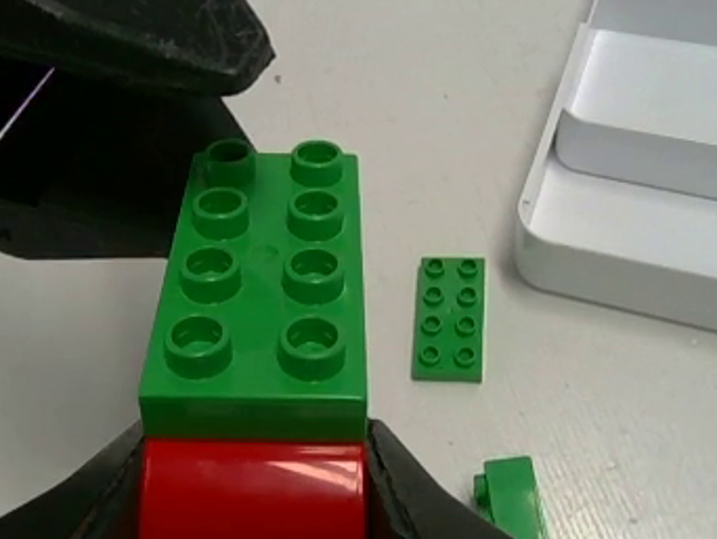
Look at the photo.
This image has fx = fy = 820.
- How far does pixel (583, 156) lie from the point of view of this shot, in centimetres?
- Roughly 42.7 cm.
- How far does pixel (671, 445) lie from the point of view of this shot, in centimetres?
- Roughly 36.0 cm.
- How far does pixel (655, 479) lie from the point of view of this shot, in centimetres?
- Roughly 35.3 cm.
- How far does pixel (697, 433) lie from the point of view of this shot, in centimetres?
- Roughly 36.1 cm.
